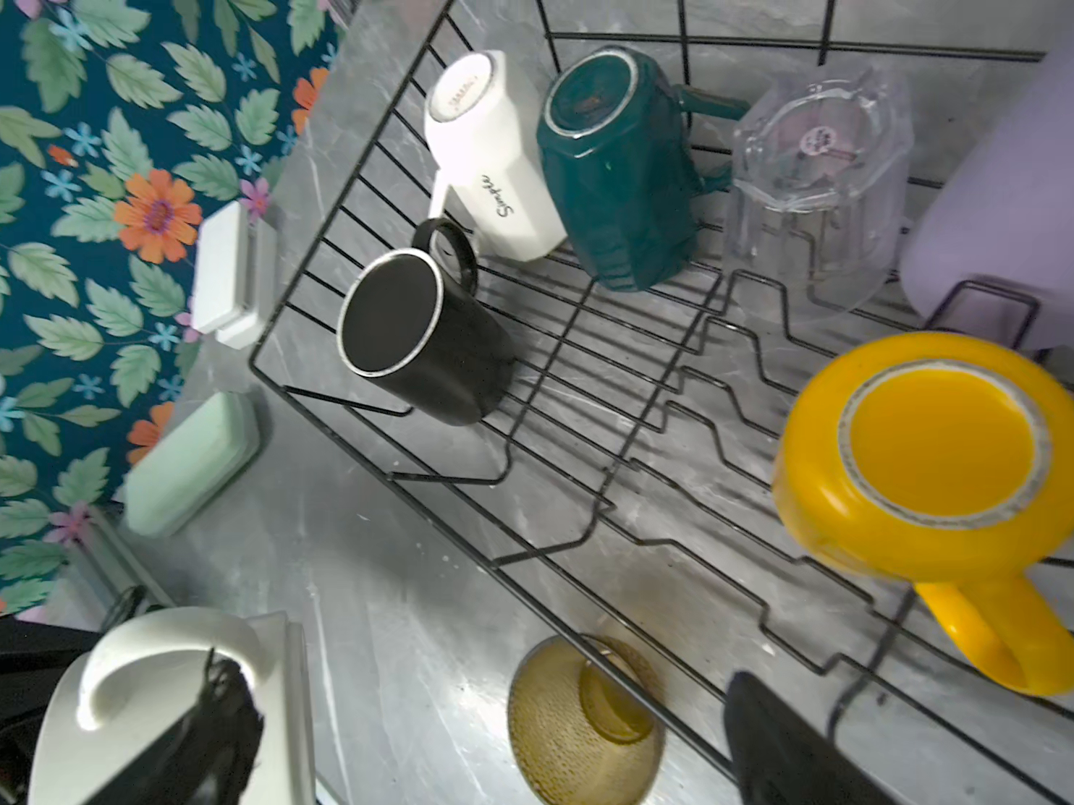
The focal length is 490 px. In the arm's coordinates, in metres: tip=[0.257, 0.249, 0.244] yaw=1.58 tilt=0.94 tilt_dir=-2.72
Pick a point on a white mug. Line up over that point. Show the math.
White mug: pixel (484, 100)
Spot straight below the gripper: (673, 643)
Gap right in the picture ~ -0.041 m
Gap up in the picture ~ 0.270 m
Picture right, in the arm's axes = (cos(yaw), sin(yaw)) = (cos(1.58), sin(1.58)) = (-0.009, 1.000)
Picture up, in the arm's axes = (-sin(yaw), cos(yaw)) = (-1.000, -0.009)
Move = gap right * picture right + gap up * picture up = -0.041 * (-0.009, 1.000) + 0.270 * (-1.000, -0.009) = (-0.270, -0.043) m
New position = tip + move = (0.257, 0.249) + (-0.270, -0.043) = (-0.013, 0.206) m
Length of the move = sqrt((-0.270)**2 + (-0.043)**2) = 0.273 m
Lined up before moving (within 0.02 m)? 0.273 >= 0.02, so no
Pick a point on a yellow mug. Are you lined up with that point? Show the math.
Yellow mug: pixel (933, 477)
Spot straight below the gripper: (673, 643)
Gap right in the picture ~ 0.103 m
Gap up in the picture ~ 0.050 m
Picture right, in the arm's axes = (cos(yaw), sin(yaw)) = (cos(1.58), sin(1.58)) = (-0.009, 1.000)
Picture up, in the arm's axes = (-sin(yaw), cos(yaw)) = (-1.000, -0.009)
Move = gap right * picture right + gap up * picture up = 0.103 * (-0.009, 1.000) + 0.050 * (-1.000, -0.009) = (-0.051, 0.103) m
New position = tip + move = (0.257, 0.249) + (-0.051, 0.103) = (0.206, 0.352) m
Length of the move = sqrt((-0.051)**2 + 0.103**2) = 0.115 m
Lined up (within 0.02 m)? 0.115 >= 0.02, so no
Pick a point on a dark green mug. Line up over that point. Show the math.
Dark green mug: pixel (624, 179)
Spot straight below the gripper: (673, 643)
Gap right in the picture ~ 0.025 m (measured parallel to the ground, though from here the point appears left of the landing spot)
Gap up in the picture ~ 0.205 m
Picture right, in the arm's axes = (cos(yaw), sin(yaw)) = (cos(1.58), sin(1.58)) = (-0.009, 1.000)
Picture up, in the arm's axes = (-sin(yaw), cos(yaw)) = (-1.000, -0.009)
Move = gap right * picture right + gap up * picture up = 0.025 * (-0.009, 1.000) + 0.205 * (-1.000, -0.009) = (-0.205, 0.023) m
New position = tip + move = (0.257, 0.249) + (-0.205, 0.023) = (0.052, 0.272) m
Length of the move = sqrt((-0.205)**2 + 0.023**2) = 0.206 m
Lined up before moving (within 0.02 m)? 0.206 >= 0.02, so no
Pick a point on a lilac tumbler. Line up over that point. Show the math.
Lilac tumbler: pixel (1034, 221)
Spot straight below the gripper: (673, 643)
Gap right in the picture ~ 0.159 m
Gap up in the picture ~ 0.136 m
Picture right, in the arm's axes = (cos(yaw), sin(yaw)) = (cos(1.58), sin(1.58)) = (-0.009, 1.000)
Picture up, in the arm's axes = (-sin(yaw), cos(yaw)) = (-1.000, -0.009)
Move = gap right * picture right + gap up * picture up = 0.159 * (-0.009, 1.000) + 0.136 * (-1.000, -0.009) = (-0.137, 0.158) m
New position = tip + move = (0.257, 0.249) + (-0.137, 0.158) = (0.120, 0.407) m
Length of the move = sqrt((-0.137)**2 + 0.158**2) = 0.209 m
Lined up before moving (within 0.02 m)? 0.209 >= 0.02, so no
